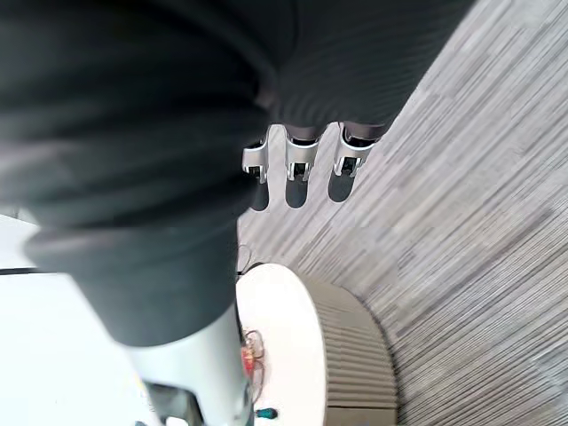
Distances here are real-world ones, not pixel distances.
Between point 284,59 and point 458,83, what's the distance? Answer in a sentence.

distance from point 284,59 to point 458,83 is roughly 91.4 cm

Which of point 458,83 and point 31,321 is the camera farther from? Answer in a sentence.

Seen from the camera, of point 458,83 and point 31,321 the further one is point 31,321.

Let me know the depth of point 284,59. Answer in a sentence.

The distance between the lens and point 284,59 is 6.1 cm.

10 cm: is point 165,294 farther than that from the camera?

No.

How far from point 165,294 is point 35,219? Answer in a sentence.

The vector from point 35,219 to point 165,294 has a length of 2.9 cm.

From where the camera sits, does point 247,138 lie nearer than point 409,113?

Yes.

